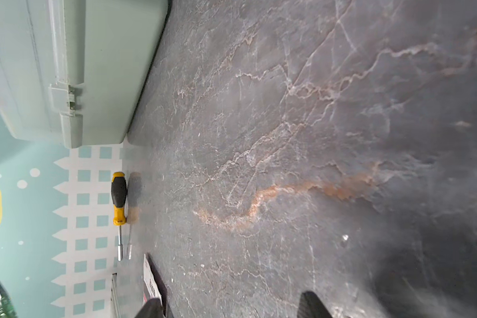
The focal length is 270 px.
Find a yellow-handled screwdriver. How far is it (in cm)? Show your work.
Position in the image: (119, 189)
Opposite edges: (119, 171), (119, 261)
Size in pixels = 261 - 171 = 90 px
Physical size ~ 20.1 cm
Distance from the camera = focal length * physical size / size in pixels = 270 * 20.1 / 90 = 60.3 cm
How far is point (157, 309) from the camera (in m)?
0.089
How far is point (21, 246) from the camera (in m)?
0.676
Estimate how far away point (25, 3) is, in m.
0.293
